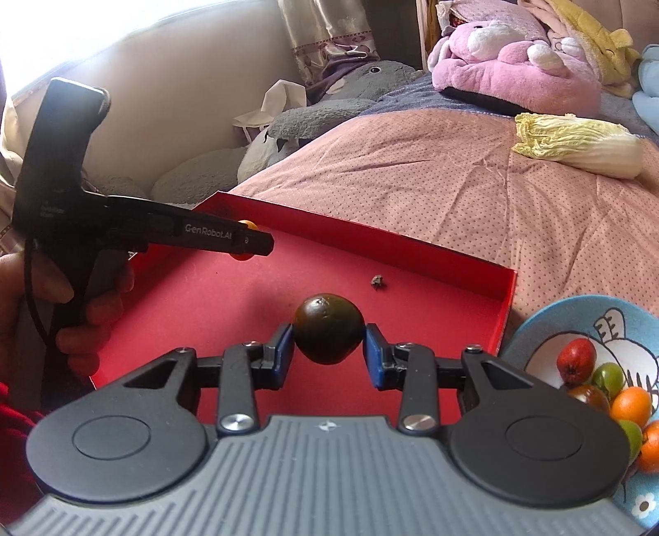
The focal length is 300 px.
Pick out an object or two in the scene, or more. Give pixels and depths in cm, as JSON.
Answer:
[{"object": "dark fruit", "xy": [328, 328], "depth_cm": 12.2}]

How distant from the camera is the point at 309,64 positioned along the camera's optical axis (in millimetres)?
1326

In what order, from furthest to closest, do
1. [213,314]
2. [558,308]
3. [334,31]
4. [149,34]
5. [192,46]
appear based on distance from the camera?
[334,31], [192,46], [149,34], [213,314], [558,308]

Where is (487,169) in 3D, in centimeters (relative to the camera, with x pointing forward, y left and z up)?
(34.4, -20.2, 11.3)

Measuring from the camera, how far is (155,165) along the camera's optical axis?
103.3cm

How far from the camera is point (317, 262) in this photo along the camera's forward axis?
0.279 meters

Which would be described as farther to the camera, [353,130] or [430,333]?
[353,130]

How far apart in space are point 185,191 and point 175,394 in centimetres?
100.5

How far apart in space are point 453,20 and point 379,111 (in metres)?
0.758

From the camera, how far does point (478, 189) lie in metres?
0.315

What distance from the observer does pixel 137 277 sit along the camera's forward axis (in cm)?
29.1

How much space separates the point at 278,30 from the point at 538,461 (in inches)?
65.27

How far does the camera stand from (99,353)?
0.233m

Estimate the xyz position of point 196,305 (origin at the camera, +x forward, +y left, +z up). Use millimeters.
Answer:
(265, 123, -44)

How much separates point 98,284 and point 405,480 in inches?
7.06

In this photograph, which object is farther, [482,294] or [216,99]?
[216,99]

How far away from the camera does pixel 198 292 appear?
277 millimetres

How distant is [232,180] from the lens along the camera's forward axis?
1.018 meters
